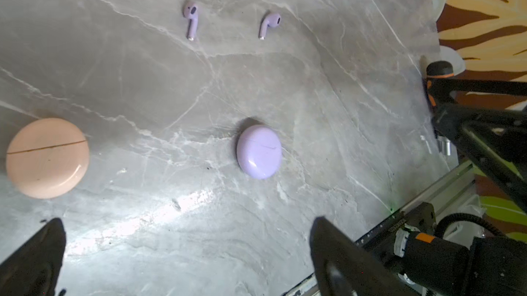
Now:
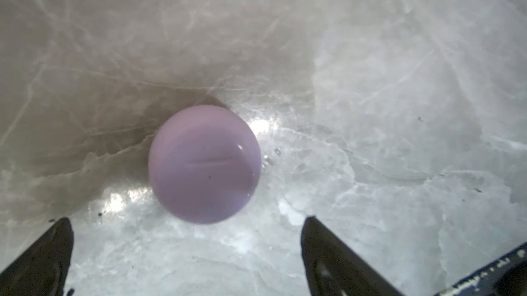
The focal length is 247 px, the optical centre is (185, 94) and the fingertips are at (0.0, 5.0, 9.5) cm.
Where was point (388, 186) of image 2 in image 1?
[316, 189]
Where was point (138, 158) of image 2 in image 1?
[229, 144]
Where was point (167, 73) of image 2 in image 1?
[246, 109]
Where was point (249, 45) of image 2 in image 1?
[274, 107]
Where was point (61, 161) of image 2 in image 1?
[199, 135]
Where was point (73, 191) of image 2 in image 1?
[200, 152]
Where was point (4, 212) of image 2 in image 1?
[169, 154]
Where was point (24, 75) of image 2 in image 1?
[196, 92]
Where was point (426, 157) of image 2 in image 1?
[329, 178]
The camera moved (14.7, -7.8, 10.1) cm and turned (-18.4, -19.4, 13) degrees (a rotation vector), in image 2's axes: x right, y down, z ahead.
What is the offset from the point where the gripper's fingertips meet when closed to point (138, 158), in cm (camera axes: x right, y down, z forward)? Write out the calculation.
Same point in image 1: (229, 144)
Lens distortion: small
Without the rotation = (229, 144) rotated by (18.4, 19.4, -13) degrees = (326, 42)
Parallax in x = 326 - 138 = 188 px
Pixels from centre = 326 - 185 = 141 px
Depth = (focal length · move right - pixels from centre · move ahead) / parallax = (247 · 14.7 - 141 · 10.1) / 188 = (3630.9 - 1424.1) / 188 = 2206.8 / 188 = 11.7 cm
Right of the camera ≈ -2.3 cm
Down from the camera ≈ 2.9 cm
Offset = (right, down, depth) - fingertips = (-2.3, 2.9, 11.7) - (0.0, 5.0, 9.5) = (-2.3, -2.1, 2.2) cm
If I closed now, would that point be between the fingertips? no
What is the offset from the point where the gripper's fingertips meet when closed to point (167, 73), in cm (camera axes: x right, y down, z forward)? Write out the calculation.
Same point in image 1: (246, 109)
Lens distortion: small
Without the rotation = (246, 109) rotated by (18.4, 19.4, -13) degrees = (345, -5)
Parallax in x = 345 - 167 = 178 px
Pixels from centre = 345 - 185 = 160 px
Depth = (focal length · move right - pixels from centre · move ahead) / parallax = (247 · 14.7 - 160 · 10.1) / 178 = (3630.9 - 1616) / 178 = 2014.9 / 178 = 11.3 cm
Right of the camera = (x - centre x) · depth / focal length = (167 - 185) · 11.3 / 247 = -0.8 cm
Down from the camera = (y - centre y) · depth / focal length = (73 - 94) · 11.3 / 247 = -1.0 cm
Offset = (right, down, depth) - fingertips = (-0.8, -1.0, 11.3) - (0.0, 5.0, 9.5) = (-0.8, -6.0, 1.8) cm
If I closed now, would that point be between the fingertips? no
